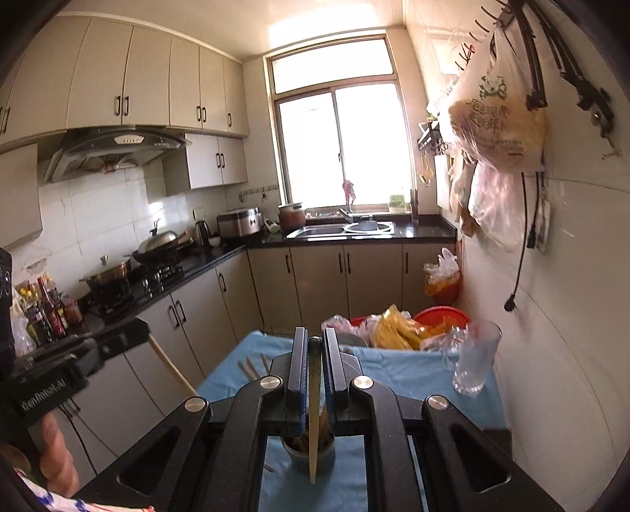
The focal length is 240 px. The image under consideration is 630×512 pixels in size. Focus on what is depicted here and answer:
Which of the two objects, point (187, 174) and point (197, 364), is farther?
point (187, 174)

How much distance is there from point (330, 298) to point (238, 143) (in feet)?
5.261

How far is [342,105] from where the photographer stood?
171.2 centimetres

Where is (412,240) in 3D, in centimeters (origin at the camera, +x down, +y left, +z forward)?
(-18.8, -60.6, 134.6)

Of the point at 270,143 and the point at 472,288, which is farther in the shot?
the point at 270,143

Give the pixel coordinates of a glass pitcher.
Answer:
(475, 358)

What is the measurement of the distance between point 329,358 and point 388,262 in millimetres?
1433

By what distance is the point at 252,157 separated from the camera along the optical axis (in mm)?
2034

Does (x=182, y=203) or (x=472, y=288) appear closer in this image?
(x=472, y=288)

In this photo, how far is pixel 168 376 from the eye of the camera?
1038mm

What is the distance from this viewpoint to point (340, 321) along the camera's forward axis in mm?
1032

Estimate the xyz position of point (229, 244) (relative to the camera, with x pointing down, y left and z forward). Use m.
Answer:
(-0.218, 0.630, 1.801)

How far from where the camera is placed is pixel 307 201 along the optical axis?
2143 millimetres

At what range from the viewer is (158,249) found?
121.7 cm

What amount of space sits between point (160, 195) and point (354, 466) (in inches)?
77.21

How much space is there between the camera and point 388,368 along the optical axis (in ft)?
1.744

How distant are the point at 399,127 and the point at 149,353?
2.298 metres

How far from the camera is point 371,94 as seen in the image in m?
1.591
